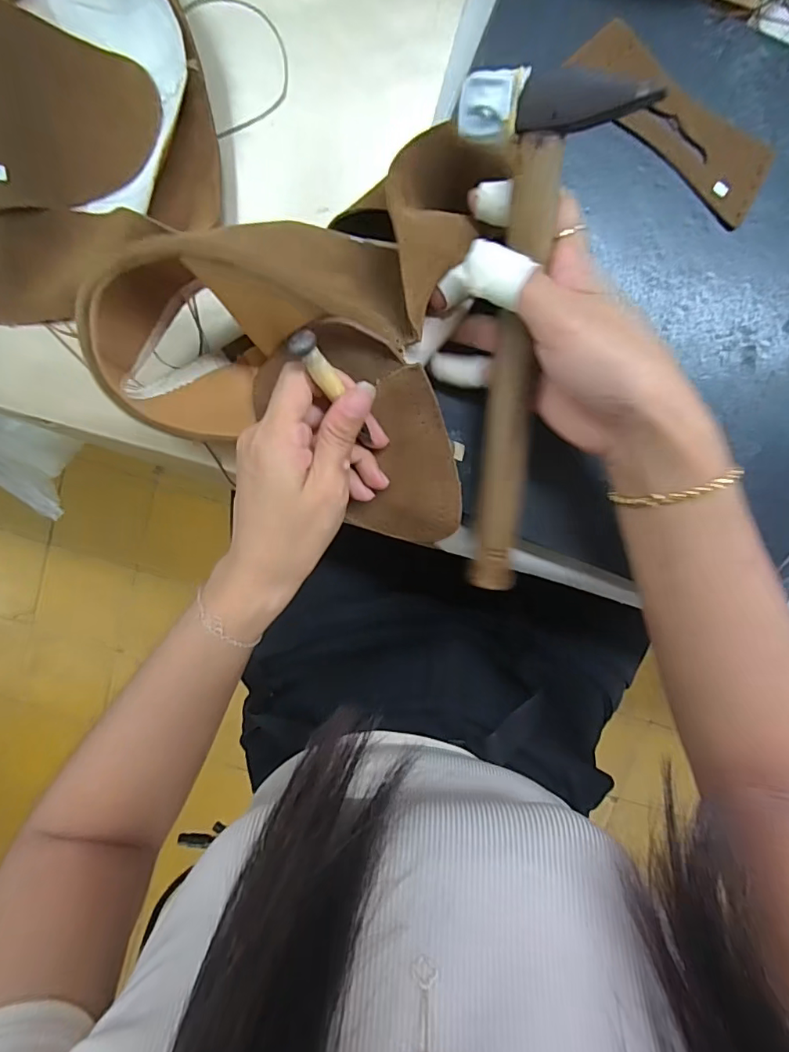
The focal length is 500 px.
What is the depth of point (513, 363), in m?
0.247
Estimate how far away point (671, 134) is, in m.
0.276
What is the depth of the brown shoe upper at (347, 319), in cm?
29.0
